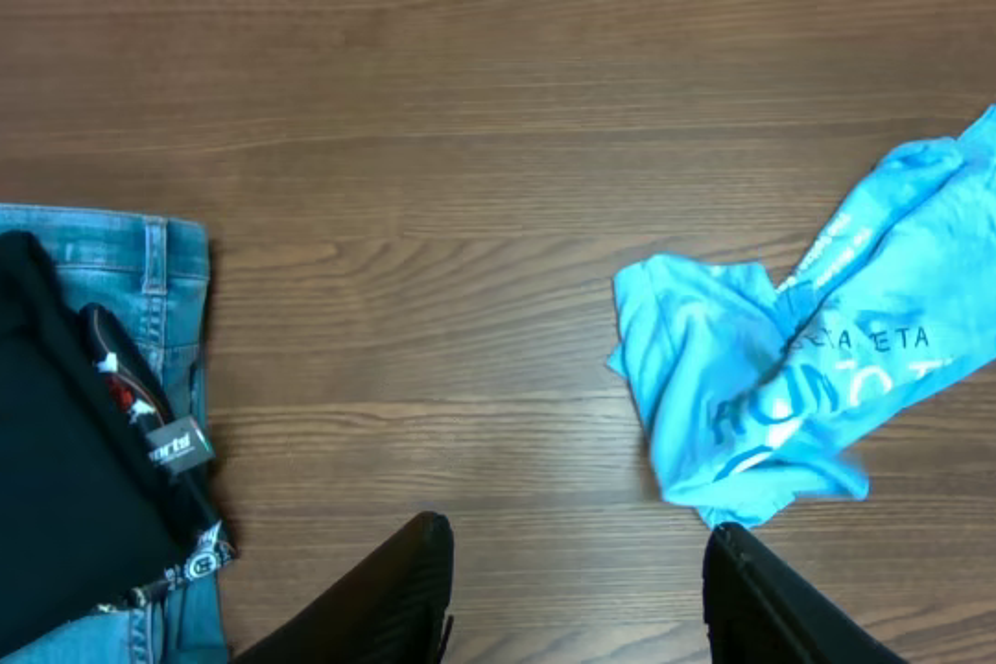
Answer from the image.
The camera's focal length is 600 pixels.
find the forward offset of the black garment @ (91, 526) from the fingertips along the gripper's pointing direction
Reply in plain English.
16.0cm forward.

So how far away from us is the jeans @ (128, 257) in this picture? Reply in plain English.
I'd say 37.5cm.

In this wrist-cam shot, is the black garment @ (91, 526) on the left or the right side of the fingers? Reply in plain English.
It's left for the black garment @ (91, 526).

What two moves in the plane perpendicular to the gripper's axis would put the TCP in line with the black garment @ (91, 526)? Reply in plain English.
The gripper should go 25.4cm left and 15.2cm down.

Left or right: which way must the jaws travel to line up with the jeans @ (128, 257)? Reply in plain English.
Left.

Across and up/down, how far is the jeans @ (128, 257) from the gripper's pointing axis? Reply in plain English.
Go 28.8cm left and 5.0cm down.

